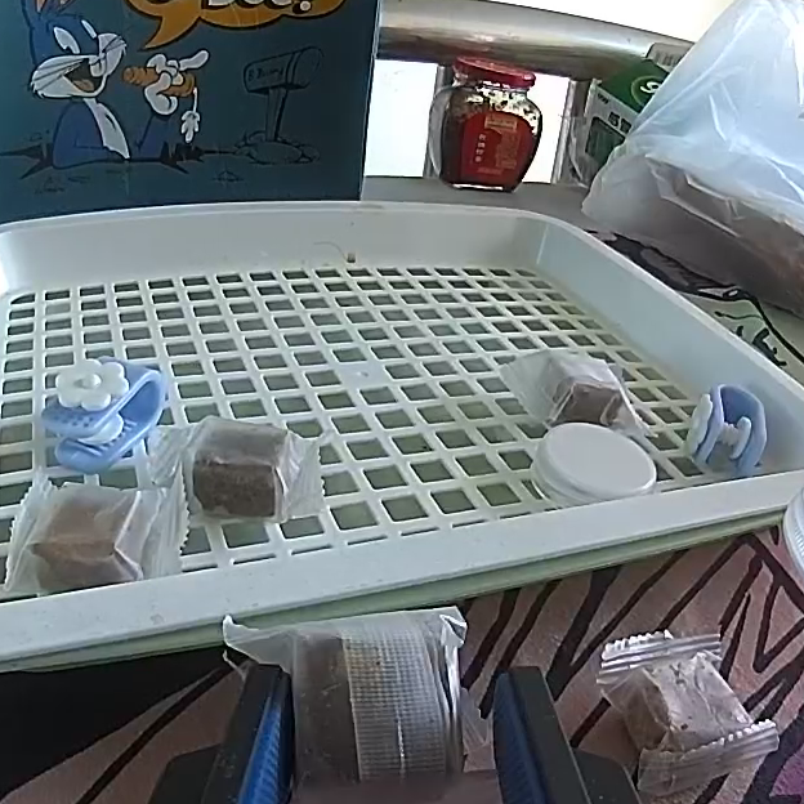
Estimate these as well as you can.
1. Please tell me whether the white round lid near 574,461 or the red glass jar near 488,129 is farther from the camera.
the red glass jar
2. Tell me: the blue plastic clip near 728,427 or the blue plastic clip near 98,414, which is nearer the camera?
the blue plastic clip near 98,414
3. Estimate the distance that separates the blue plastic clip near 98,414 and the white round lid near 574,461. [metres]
approximately 0.143 meters
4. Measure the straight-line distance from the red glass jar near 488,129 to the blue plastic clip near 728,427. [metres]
approximately 0.383 meters
